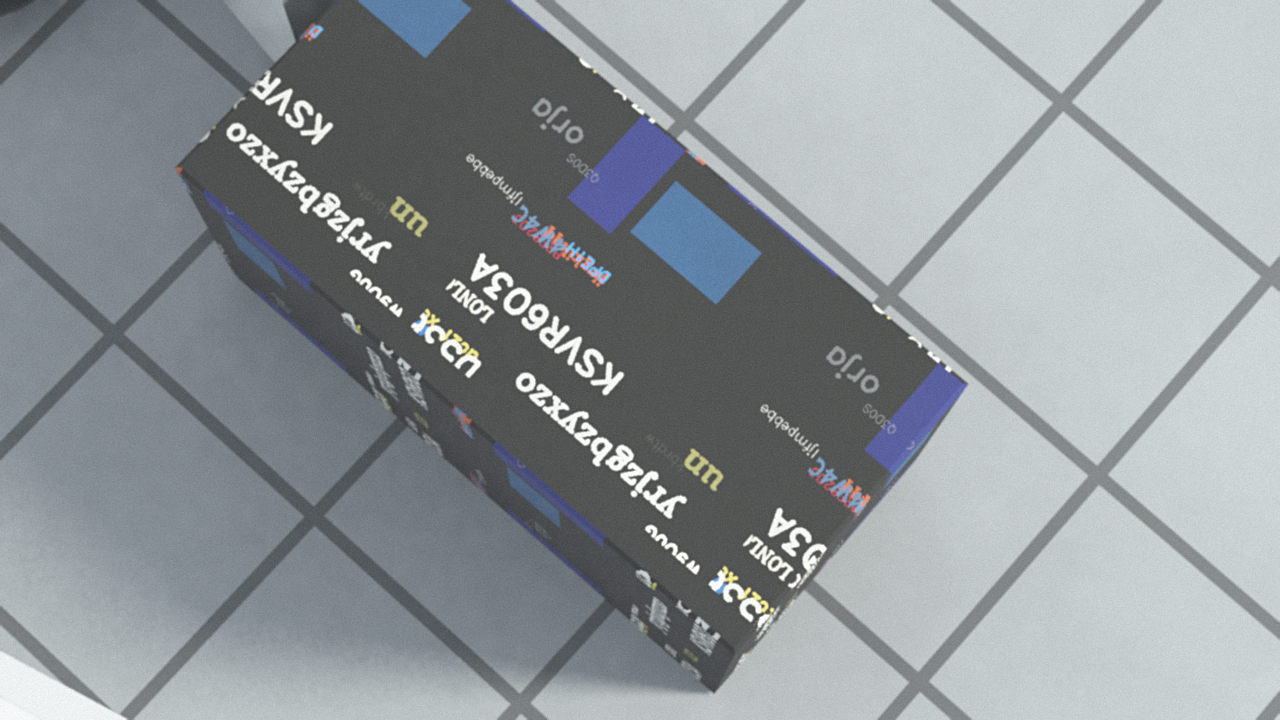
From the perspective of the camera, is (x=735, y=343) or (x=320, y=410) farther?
(x=320, y=410)

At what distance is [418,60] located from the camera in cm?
44.5

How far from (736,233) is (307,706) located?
0.134 metres

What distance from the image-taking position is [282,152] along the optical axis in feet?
1.445

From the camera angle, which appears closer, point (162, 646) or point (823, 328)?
point (823, 328)

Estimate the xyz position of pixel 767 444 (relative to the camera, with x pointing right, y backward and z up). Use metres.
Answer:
(0.022, -0.431, -0.014)

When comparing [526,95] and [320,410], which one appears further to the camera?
[320,410]

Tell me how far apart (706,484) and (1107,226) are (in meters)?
0.132

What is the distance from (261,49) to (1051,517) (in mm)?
188

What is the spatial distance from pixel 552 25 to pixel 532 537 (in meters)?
0.107

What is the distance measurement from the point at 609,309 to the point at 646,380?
0.046 ft

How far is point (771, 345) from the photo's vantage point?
434 mm

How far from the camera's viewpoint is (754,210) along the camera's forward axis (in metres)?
0.440

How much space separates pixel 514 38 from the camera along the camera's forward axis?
1.462 ft

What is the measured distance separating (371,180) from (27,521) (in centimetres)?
11.6

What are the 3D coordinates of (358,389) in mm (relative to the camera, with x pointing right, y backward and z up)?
(-57, -509, -6)

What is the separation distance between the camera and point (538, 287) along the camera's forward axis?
43.6 centimetres

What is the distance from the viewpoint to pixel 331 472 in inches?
19.87

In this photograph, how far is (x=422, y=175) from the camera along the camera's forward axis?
0.440 metres

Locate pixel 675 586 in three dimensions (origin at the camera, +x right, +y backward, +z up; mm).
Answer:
(6, -425, -38)

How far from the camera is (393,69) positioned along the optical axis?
0.444m
